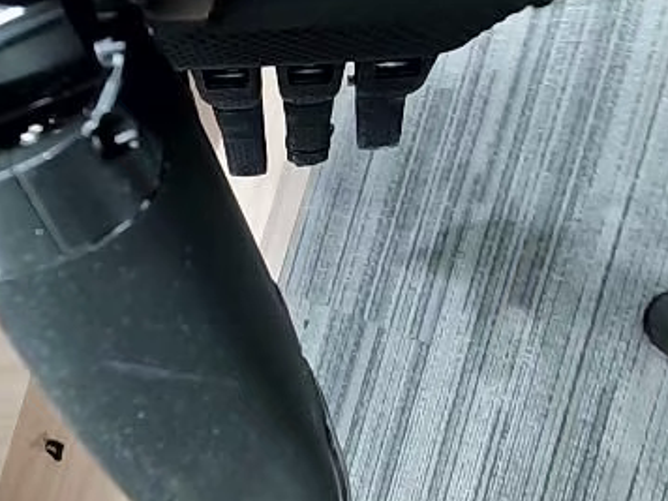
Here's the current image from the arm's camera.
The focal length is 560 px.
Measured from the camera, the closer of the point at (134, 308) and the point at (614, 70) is the point at (134, 308).
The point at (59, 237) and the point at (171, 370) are 2.0 cm apart.
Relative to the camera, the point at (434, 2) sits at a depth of 6.2 cm.
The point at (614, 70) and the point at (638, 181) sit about 11.4 cm from each other.
